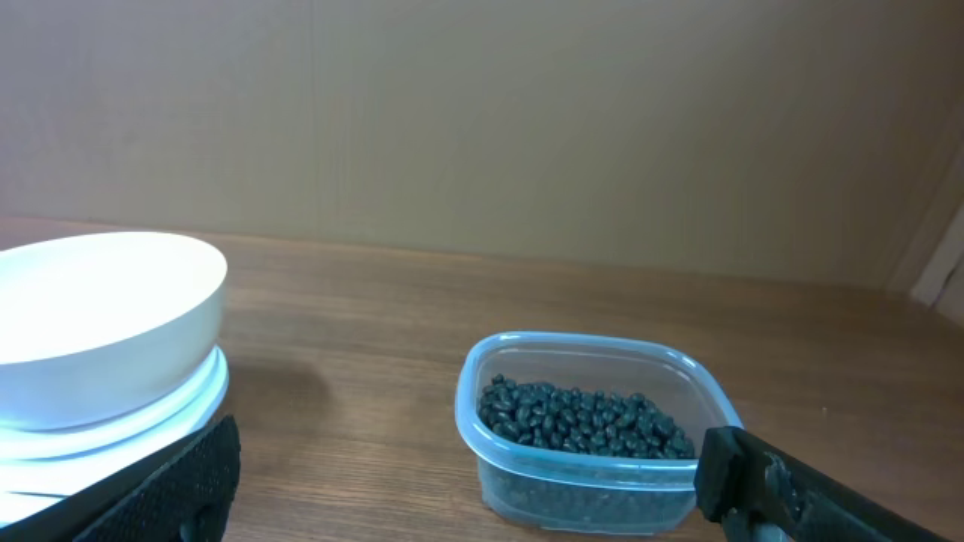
Would turning the camera left reduce the error in centring the white scale at (54, 461)?
Answer:
Yes.
If you had to point to where the white scale at (54, 461) is, would you point left or right of centre?
Answer:
Left.
